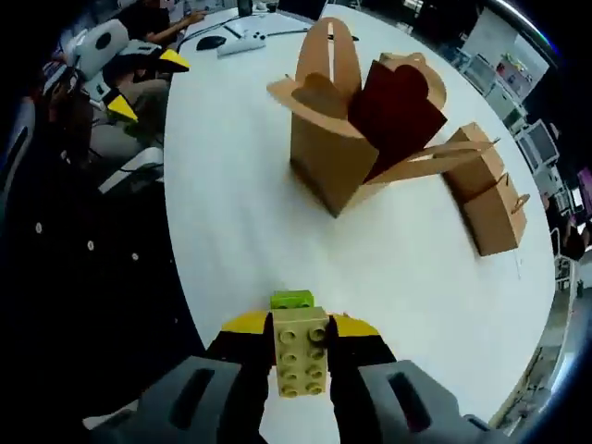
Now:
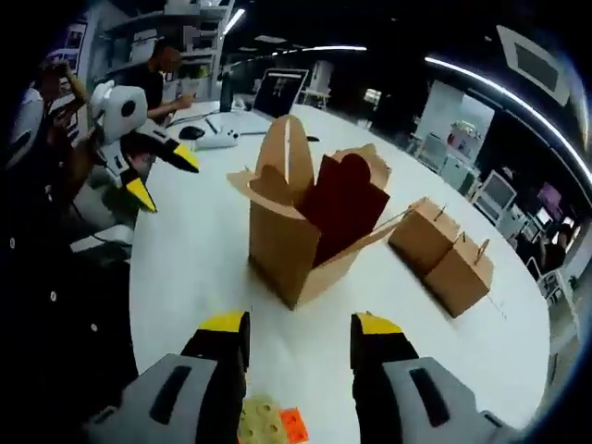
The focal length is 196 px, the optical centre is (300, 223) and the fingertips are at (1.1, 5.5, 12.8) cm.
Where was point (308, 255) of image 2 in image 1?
[362, 172]
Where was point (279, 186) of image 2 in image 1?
[326, 96]
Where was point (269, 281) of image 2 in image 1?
[313, 186]
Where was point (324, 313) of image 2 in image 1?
[365, 221]
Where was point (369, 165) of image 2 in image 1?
[427, 81]
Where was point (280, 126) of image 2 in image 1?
[322, 28]
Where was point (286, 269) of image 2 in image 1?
[332, 180]
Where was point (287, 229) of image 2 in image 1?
[341, 146]
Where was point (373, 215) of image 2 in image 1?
[428, 133]
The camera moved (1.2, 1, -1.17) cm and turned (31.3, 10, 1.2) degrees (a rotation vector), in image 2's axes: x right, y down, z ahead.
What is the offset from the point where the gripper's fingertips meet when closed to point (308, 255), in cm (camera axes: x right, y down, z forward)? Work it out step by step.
In image 1: (362, 172)
Lens distortion: too large to triangulate
Depth ≈ 14.5 cm
Right of the camera = (x − centre x) × depth ÷ focal length = (308 − 300) × 14.5 ÷ 196 = 0.6 cm
Down from the camera = (y − centre y) × depth ÷ focal length = (255 − 223) × 14.5 ÷ 196 = 2.4 cm
Offset = (right, down, depth) − fingertips = (0.6, 2.4, 14.5) − (1.1, 5.5, 12.8) = (-0.5, -3.1, 1.7) cm
If I closed now, would that point be between the fingertips? no
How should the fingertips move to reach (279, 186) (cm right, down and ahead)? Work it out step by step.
In image 1: (326, 96)
Lens distortion: too large to triangulate
Depth ≈ 13.8 cm
Right of the camera = (x − centre x) × depth ÷ focal length = (279 − 300) × 13.8 ÷ 196 = -1.5 cm
Down from the camera = (y − centre y) × depth ÷ focal length = (186 − 223) × 13.8 ÷ 196 = -2.6 cm
Offset = (right, down, depth) − fingertips = (-1.5, -2.6, 13.8) − (1.1, 5.5, 12.8) = (-2.6, -8.1, 1.0) cm
If I closed now, would that point be between the fingertips? no
